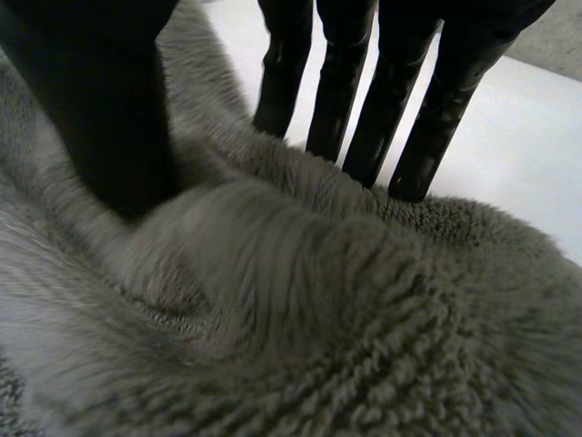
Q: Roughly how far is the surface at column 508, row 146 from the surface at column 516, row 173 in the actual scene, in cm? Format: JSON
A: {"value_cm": 3.8}
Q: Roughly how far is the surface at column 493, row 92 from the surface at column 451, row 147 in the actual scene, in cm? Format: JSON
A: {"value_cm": 15.4}
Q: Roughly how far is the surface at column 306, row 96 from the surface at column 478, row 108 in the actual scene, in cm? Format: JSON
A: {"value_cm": 14.7}
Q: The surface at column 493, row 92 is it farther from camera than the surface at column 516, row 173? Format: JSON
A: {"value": true}
